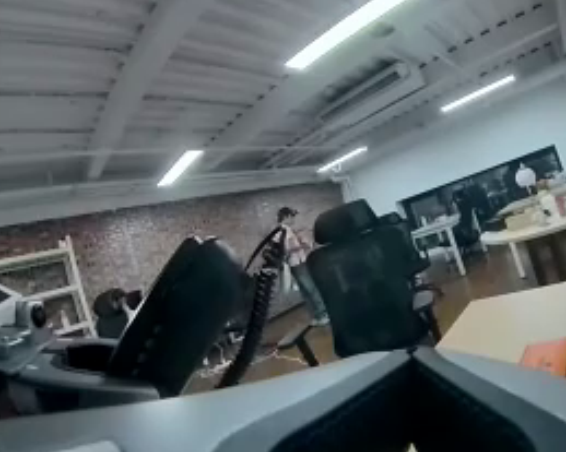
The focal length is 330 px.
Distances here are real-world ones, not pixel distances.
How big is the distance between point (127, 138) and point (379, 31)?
332.0 cm

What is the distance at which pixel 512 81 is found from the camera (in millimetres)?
3418

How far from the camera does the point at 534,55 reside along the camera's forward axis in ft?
10.630

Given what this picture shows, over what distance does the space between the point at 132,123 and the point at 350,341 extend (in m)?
3.557

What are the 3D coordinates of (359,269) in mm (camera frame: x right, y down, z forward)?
(364, 220, 1615)

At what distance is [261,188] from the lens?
212.67 inches

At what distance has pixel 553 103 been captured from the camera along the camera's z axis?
3164 millimetres

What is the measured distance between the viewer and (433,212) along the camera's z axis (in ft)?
13.493

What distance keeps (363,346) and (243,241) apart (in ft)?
12.781

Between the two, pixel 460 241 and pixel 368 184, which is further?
pixel 368 184

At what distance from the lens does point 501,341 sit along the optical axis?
605mm

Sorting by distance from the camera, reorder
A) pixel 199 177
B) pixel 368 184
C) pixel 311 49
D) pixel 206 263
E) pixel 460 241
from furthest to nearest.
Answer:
1. pixel 199 177
2. pixel 368 184
3. pixel 460 241
4. pixel 311 49
5. pixel 206 263

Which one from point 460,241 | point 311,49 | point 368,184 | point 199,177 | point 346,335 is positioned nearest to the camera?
point 346,335

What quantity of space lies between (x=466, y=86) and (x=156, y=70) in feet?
12.307

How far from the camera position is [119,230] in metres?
4.793

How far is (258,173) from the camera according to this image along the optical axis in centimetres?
519.0

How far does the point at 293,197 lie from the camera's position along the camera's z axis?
5289 millimetres

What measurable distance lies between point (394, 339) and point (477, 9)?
3508 mm

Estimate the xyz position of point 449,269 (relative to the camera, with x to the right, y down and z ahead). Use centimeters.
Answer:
(218.3, 64.5, 407.6)

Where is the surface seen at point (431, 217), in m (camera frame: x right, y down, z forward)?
(1.958, -0.095, 4.130)

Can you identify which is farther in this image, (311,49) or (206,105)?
(206,105)

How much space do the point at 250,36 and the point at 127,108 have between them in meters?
1.236

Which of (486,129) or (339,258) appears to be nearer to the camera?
(339,258)
